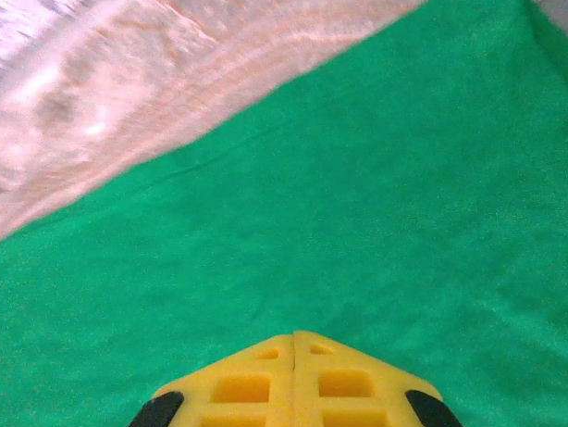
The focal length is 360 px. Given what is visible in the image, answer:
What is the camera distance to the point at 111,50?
204mm

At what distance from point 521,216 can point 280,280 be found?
0.317ft

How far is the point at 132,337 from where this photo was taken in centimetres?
18.4

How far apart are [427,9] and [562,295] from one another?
11.9 centimetres

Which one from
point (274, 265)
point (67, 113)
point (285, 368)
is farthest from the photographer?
point (67, 113)

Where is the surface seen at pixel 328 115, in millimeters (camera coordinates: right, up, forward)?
(19, 42, 156)

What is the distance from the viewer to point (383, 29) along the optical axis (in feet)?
0.492

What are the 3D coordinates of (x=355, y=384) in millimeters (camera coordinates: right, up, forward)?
(14, -34, 72)

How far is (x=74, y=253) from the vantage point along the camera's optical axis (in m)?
0.201

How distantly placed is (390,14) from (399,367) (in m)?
0.144

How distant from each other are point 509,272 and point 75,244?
0.211 meters

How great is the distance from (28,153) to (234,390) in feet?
0.728

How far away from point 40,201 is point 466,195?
0.229 metres

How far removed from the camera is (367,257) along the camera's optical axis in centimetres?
14.6

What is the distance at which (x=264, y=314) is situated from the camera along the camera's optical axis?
160mm

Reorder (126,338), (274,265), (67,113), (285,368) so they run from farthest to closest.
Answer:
(67,113), (126,338), (274,265), (285,368)

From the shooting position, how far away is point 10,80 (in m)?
0.237

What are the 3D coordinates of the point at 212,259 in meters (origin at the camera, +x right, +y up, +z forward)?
(-0.034, -0.022, 0.171)

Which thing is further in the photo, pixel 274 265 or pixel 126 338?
pixel 126 338

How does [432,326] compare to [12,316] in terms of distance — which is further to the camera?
[12,316]

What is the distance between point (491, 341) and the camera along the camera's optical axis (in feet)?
0.422

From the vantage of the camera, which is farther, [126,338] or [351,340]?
[126,338]

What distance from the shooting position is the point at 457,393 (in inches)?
5.17
